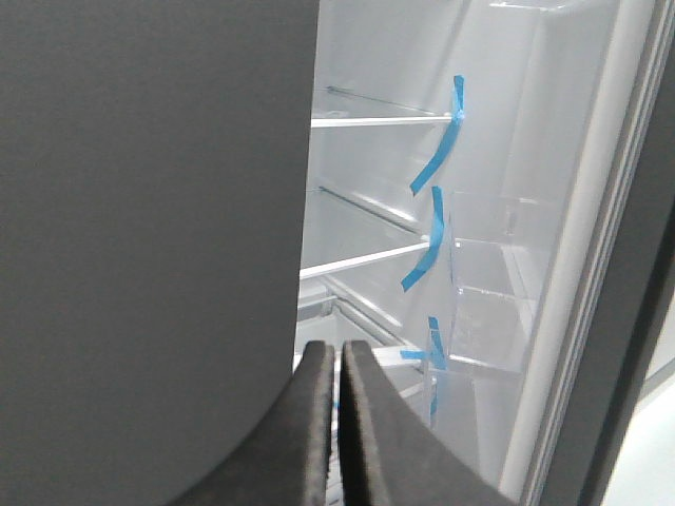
The door seen at (149,233) appears at a camera distance of 328 mm.
Relative to the camera, the spot at (213,283) sits at a depth of 364 mm.
In camera coordinates, the spot at (251,40) has a depth of 313 mm.
The distance from the camera to the spot at (235,35) is 305 mm.
Of the spot at (320,485) and the spot at (223,372), the more distant from the viewpoint is the spot at (223,372).
Judging by eye, the spot at (99,140) is 285 mm from the camera.
distance from the spot at (223,372) to the door seen at (149,233) is roughly 131 mm
The vector from the spot at (91,140) to the spot at (213,283) has a length of 127 mm.
